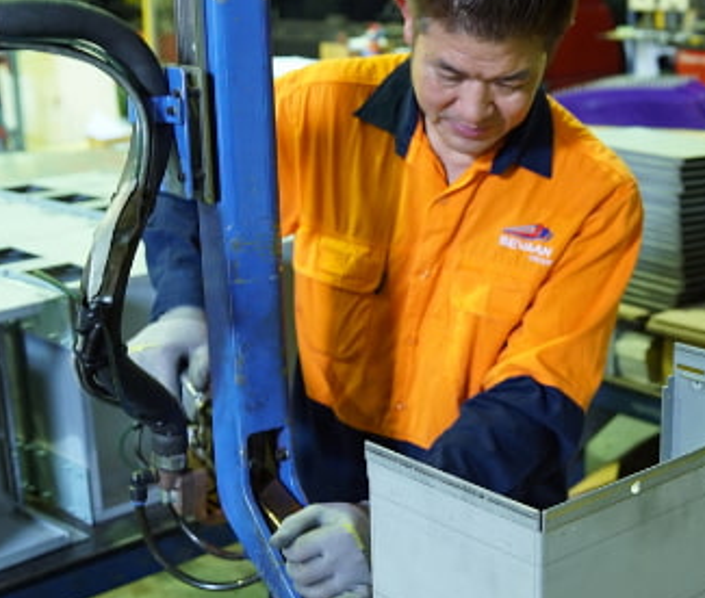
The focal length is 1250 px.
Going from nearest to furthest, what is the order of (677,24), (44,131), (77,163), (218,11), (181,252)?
(218,11), (181,252), (77,163), (677,24), (44,131)

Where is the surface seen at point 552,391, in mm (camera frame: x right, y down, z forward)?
(213, 98, 1322)

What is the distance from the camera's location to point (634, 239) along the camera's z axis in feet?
4.74

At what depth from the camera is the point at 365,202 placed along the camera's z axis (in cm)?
149

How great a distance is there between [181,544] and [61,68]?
4.33 m

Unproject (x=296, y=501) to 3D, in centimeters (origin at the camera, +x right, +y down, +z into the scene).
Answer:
(-6, 21, 130)

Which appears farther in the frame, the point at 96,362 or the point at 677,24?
the point at 677,24

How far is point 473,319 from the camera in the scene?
55.3 inches

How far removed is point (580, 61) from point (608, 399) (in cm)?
172

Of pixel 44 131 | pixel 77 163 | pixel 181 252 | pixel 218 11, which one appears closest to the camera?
pixel 218 11

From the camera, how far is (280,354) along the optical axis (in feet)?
4.14

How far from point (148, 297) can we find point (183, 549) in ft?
1.23

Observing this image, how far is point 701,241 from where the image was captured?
2.43 m

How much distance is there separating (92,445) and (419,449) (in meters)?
0.53

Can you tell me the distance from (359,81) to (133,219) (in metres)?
0.47

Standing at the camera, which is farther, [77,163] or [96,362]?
[77,163]

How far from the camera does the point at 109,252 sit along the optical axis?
1146 millimetres

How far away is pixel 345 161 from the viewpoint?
151 centimetres

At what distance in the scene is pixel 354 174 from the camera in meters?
1.49

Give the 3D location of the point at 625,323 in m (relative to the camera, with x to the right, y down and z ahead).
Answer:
(0.55, 0.05, 2.47)

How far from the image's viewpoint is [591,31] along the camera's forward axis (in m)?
3.97

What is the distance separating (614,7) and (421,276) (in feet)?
9.64

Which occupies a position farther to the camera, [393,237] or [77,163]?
[77,163]
